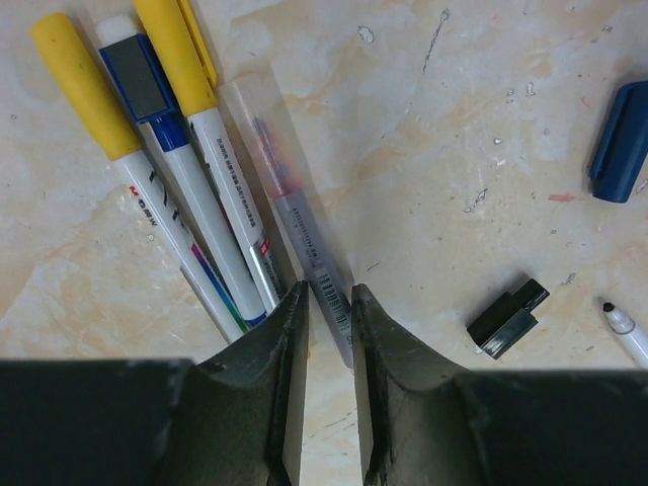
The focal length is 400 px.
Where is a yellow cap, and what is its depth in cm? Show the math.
Location: (62, 50)
Opposite edges: (67, 97), (101, 77)
Span in pixels = sqrt((101 - 67)^2 + (97 - 77)^2) = 39 px
Real span: about 1.2 cm
Depth = focal length * real span / span in pixels = 400 * 1.2 / 39 = 12.3 cm
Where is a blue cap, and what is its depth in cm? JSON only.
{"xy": [622, 149], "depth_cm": 13.1}
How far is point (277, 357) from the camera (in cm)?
8.2
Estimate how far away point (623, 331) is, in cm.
15.9
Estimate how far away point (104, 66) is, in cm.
12.3
